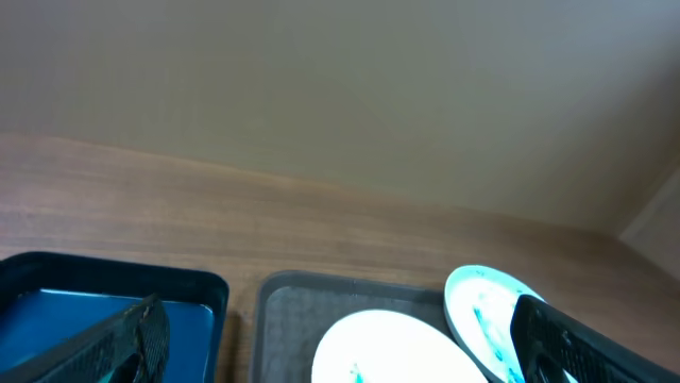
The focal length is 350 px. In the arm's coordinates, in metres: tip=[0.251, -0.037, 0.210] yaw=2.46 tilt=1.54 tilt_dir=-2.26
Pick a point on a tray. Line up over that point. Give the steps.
Tray: at (288, 310)
Spot straight below the gripper: below the picture
Error right in the picture: about 0.011 m
Error up in the picture: about 0.204 m
Picture right, in the arm's axes = (cos(yaw), sin(yaw)) = (cos(2.46), sin(2.46)) = (-0.777, 0.630)
Picture up, in the arm's axes = (-sin(yaw), cos(yaw)) = (-0.630, -0.777)
Move = error right * picture right + error up * picture up = 0.011 * (-0.777, 0.630) + 0.204 * (-0.630, -0.777) = (-0.137, -0.152) m
New position = tip + move = (0.251, -0.037) + (-0.137, -0.152) = (0.114, -0.189) m
Distance to move = sqrt((-0.137)^2 + (-0.152)^2) = 0.205 m
Lined up before moving (within 0.02 m)? 0.205 >= 0.02, so no
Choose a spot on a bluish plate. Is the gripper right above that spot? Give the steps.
Bluish plate: at (483, 310)
Spot straight below the gripper: below the picture
Error right in the picture: about 0.262 m
Error up in the picture: about 0.261 m
Picture right, in the arm's axes = (cos(yaw), sin(yaw)) = (cos(2.46), sin(2.46)) = (-0.777, 0.630)
Picture up, in the arm's axes = (-sin(yaw), cos(yaw)) = (-0.630, -0.777)
Move = error right * picture right + error up * picture up = 0.262 * (-0.777, 0.630) + 0.261 * (-0.630, -0.777) = (-0.368, -0.038) m
New position = tip + move = (0.251, -0.037) + (-0.368, -0.038) = (-0.117, -0.075) m
Distance to move = sqrt((-0.368)^2 + (-0.038)^2) = 0.370 m
Lined up (within 0.02 m)? 0.370 >= 0.02, so no
